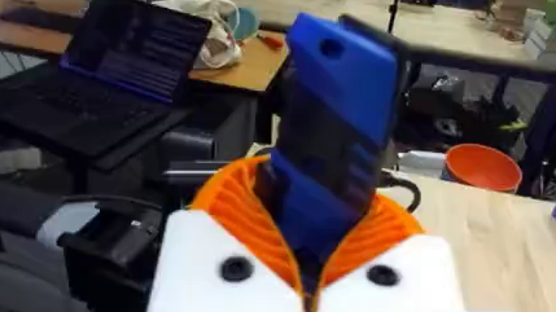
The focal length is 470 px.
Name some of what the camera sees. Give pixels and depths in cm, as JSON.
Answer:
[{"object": "laptop", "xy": [125, 57], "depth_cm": 102.9}]

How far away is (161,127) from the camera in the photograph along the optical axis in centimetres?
91.7

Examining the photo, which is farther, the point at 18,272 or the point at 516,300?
the point at 516,300

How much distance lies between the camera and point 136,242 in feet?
1.252

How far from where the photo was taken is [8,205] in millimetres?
404

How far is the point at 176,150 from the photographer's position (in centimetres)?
154.9

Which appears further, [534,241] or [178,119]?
[178,119]

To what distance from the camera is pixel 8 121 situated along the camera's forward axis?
87.9 cm

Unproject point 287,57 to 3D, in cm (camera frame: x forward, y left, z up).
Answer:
(169.2, -3.3, 35.5)

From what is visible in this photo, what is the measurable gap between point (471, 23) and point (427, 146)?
2.277ft

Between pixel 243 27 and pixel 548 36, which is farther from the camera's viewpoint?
pixel 548 36

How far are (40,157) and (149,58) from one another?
1607 mm

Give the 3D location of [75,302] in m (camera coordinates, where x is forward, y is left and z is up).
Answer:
(0.405, 0.168, -0.122)

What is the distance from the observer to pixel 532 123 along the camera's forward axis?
2.464 m

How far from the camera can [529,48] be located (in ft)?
6.860

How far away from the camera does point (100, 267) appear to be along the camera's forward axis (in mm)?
369

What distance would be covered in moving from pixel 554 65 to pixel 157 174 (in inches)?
66.18

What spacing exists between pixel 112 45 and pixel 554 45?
1.793 meters
